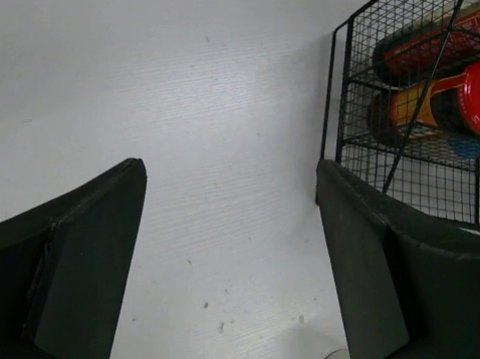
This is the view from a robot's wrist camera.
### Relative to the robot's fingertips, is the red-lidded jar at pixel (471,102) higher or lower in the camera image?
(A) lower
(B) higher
B

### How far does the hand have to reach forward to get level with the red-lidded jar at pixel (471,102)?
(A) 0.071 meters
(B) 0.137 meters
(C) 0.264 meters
B

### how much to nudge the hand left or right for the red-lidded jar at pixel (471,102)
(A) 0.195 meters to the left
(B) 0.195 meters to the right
B

